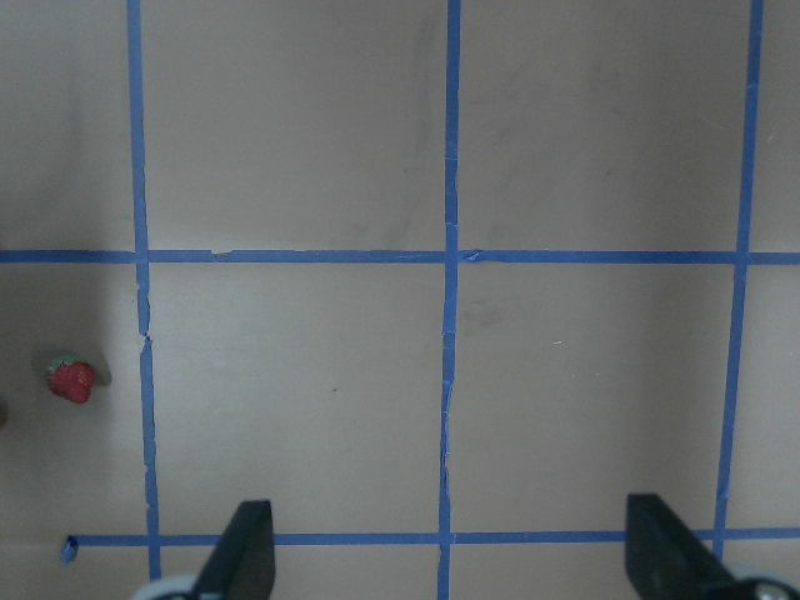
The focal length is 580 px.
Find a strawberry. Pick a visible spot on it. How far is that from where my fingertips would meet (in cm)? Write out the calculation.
Where the fingertips would meet: at (446, 510), depth ~ 16.0 cm
Strawberry: at (70, 375), depth ~ 43.4 cm
Forward = object depth - fingertip depth = 43.4 - 16.0 = 27.4 cm
Right of the fingertips ~ -26.0 cm
Down from the fingertips ~ -0.2 cm
Distance = sqrt(forward**2 + right**2 + down**2) = sqrt(27.4**2 + (-26.0)**2 + (-0.2)**2) = 37.8 cm
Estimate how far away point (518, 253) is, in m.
0.461
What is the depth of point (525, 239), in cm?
46.0
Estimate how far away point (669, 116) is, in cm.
45.1
